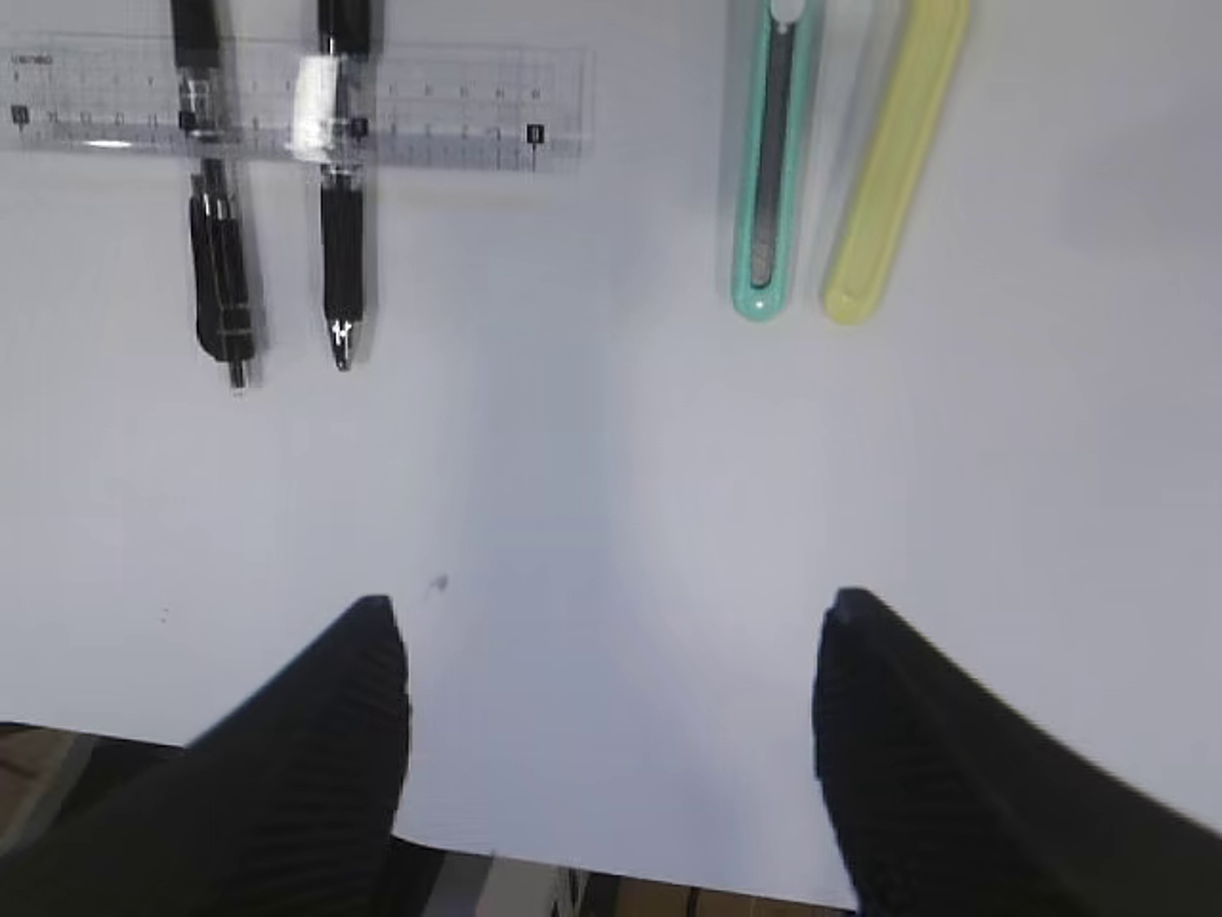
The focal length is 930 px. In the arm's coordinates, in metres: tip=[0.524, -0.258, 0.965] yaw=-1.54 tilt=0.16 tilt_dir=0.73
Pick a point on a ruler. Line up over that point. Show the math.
Ruler: pixel (296, 104)
Spot straight below the gripper: (654, 340)
Error right in the picture ~ -0.105 m
Error up in the picture ~ 0.067 m
Picture right, in the arm's axes = (cos(yaw), sin(yaw)) = (cos(-1.54), sin(-1.54)) = (0.031, -1.000)
Picture up, in the arm's axes = (-sin(yaw), cos(yaw)) = (1.000, 0.031)
Move = error right * picture right + error up * picture up = -0.105 * (0.031, -1.000) + 0.067 * (1.000, 0.031) = (0.064, 0.107) m
New position = tip + move = (0.524, -0.258) + (0.064, 0.107) = (0.588, -0.151) m
Distance to move = sqrt(0.064**2 + 0.107**2) = 0.125 m
Lined up to begin with (within 0.02 m)? 0.125 >= 0.02, so no
